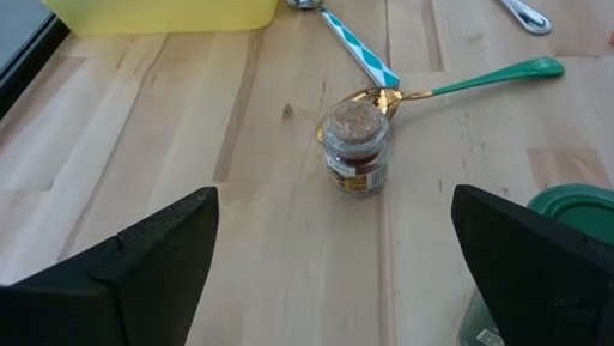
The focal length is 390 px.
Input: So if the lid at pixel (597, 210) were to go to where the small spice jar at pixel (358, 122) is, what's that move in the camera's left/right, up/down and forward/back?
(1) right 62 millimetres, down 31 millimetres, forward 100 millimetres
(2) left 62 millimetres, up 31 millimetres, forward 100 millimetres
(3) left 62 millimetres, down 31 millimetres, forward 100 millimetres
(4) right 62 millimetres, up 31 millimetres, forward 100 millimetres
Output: 2
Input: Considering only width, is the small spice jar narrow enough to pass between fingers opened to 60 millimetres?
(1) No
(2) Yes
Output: 2
